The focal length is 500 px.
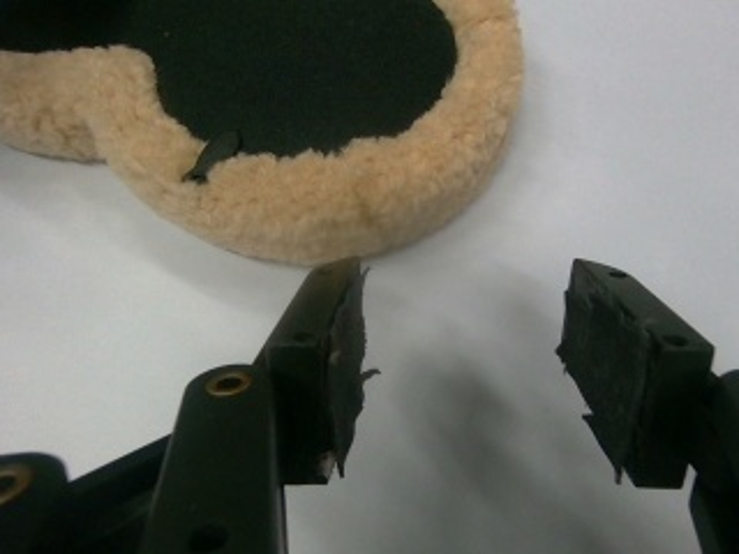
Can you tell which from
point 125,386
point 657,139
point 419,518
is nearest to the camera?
point 419,518

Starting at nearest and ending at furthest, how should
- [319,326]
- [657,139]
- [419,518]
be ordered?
1. [319,326]
2. [419,518]
3. [657,139]

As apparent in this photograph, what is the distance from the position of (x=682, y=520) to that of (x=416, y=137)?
112 millimetres

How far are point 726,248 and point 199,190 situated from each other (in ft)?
0.491

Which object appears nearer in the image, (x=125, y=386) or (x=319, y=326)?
(x=319, y=326)

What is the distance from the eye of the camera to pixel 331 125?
0.137m

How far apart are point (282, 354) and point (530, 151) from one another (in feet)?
0.413

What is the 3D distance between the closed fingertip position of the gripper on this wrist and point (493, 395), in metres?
0.031

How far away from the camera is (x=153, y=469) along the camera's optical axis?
66 mm

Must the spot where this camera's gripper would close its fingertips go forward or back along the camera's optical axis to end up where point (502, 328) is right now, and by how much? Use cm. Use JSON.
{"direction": "forward", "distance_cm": 2.3}

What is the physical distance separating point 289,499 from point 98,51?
0.136 m

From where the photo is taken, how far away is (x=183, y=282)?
148 mm

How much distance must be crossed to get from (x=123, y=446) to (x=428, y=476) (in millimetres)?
74

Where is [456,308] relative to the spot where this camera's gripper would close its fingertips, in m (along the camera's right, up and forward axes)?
(0.005, -0.002, 0.027)

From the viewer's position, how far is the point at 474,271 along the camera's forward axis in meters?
0.143

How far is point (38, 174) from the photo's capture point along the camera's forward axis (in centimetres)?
17.2

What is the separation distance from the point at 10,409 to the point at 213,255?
2.45 inches

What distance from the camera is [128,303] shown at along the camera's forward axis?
0.146 meters

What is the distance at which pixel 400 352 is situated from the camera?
0.133m

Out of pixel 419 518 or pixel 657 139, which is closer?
pixel 419 518

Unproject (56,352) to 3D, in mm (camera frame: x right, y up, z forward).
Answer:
(-83, -20, 141)

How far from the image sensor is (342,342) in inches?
3.18

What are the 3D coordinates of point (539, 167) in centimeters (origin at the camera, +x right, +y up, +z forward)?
(5.6, 3.6, 16.0)

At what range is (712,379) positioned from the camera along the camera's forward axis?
66 millimetres

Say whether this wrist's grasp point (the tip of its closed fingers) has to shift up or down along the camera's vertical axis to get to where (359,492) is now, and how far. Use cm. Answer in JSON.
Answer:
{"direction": "down", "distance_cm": 4.4}

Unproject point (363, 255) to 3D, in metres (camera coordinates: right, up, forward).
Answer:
(-0.001, 0.006, 0.137)
